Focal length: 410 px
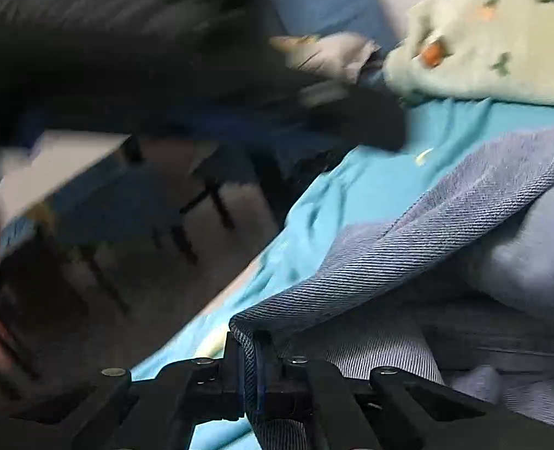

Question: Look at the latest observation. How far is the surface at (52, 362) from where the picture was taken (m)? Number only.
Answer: 1.25

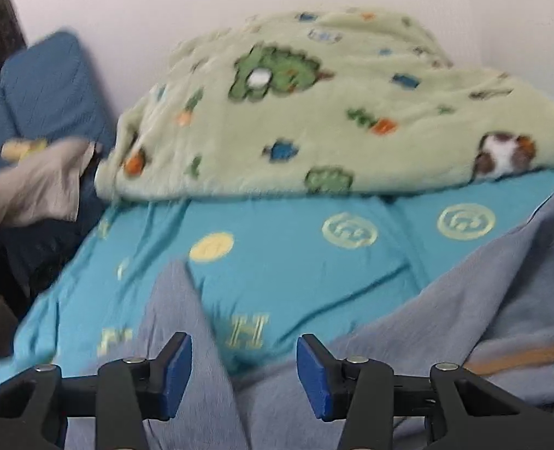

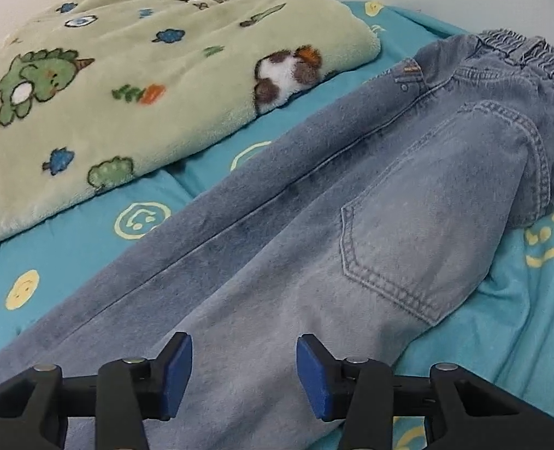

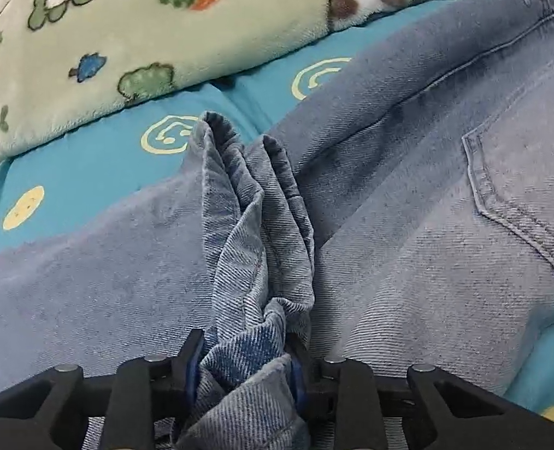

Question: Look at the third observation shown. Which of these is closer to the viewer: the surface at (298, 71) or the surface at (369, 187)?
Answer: surface at (369, 187)

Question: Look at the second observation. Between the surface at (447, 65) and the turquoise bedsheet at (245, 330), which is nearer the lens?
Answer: turquoise bedsheet at (245, 330)

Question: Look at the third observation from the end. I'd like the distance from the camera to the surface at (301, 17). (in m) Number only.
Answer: 1.00

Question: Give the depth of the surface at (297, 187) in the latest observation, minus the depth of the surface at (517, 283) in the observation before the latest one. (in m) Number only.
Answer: -0.05

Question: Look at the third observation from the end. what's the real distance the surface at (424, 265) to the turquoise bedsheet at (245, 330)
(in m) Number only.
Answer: 0.21

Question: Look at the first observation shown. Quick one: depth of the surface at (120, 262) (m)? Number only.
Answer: 1.76

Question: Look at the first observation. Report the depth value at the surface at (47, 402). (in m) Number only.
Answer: 0.07

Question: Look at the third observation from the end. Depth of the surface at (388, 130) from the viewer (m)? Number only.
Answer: 0.61

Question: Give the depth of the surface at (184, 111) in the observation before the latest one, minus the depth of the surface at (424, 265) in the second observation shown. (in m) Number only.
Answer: 0.07

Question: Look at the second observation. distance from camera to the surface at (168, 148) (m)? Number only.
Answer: 0.73

